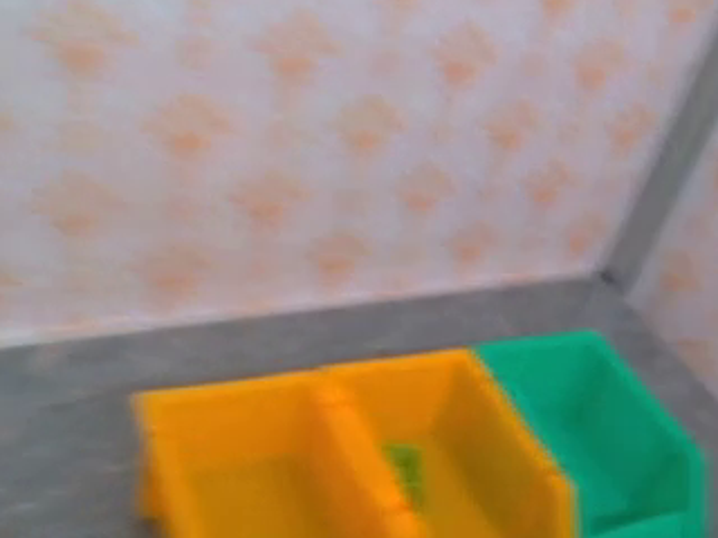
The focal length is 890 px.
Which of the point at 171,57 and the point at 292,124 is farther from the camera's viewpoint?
the point at 292,124

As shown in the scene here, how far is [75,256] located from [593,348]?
1.305 feet

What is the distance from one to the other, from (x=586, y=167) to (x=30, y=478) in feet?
1.849

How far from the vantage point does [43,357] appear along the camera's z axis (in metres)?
0.658

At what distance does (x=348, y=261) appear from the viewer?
2.600 ft

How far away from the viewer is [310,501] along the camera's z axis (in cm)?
59.2

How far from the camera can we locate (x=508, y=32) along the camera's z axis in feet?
2.342

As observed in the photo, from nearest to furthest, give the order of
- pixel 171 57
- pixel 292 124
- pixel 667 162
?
pixel 171 57 < pixel 292 124 < pixel 667 162

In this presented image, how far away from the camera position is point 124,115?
623mm

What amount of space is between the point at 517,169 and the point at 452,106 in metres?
0.111

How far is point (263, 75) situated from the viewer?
64.9 centimetres

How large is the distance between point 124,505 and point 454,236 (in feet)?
1.310

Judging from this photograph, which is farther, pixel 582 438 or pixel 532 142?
pixel 532 142

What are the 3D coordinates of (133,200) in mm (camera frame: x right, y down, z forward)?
(-161, -48, 663)

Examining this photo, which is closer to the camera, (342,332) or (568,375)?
(568,375)

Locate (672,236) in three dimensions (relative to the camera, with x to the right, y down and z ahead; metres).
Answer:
(0.328, -0.035, 0.903)

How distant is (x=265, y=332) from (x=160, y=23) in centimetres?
25.5

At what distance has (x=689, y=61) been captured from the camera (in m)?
0.821

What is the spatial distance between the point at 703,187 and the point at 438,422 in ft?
1.316

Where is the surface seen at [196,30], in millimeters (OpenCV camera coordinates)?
(-105, -155, 607)

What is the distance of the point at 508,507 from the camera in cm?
59.5

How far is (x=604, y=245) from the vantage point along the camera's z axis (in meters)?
0.942

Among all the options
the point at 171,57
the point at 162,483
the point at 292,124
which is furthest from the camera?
the point at 292,124
